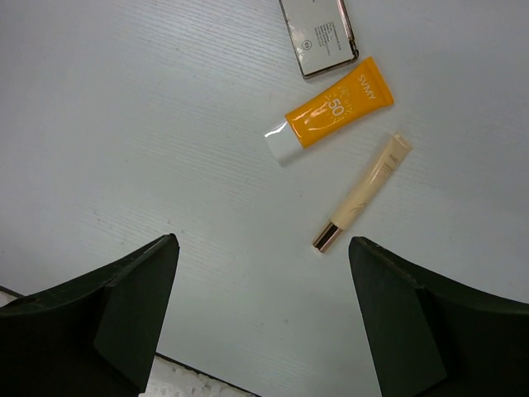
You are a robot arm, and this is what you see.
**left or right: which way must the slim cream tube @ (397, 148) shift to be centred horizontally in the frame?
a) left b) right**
a)

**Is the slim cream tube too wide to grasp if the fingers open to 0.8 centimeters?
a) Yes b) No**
a)

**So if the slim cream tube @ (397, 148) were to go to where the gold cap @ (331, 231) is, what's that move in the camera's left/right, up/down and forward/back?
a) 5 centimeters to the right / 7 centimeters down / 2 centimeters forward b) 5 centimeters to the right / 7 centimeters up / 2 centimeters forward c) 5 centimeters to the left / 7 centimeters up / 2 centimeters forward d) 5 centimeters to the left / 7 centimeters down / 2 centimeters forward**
d)

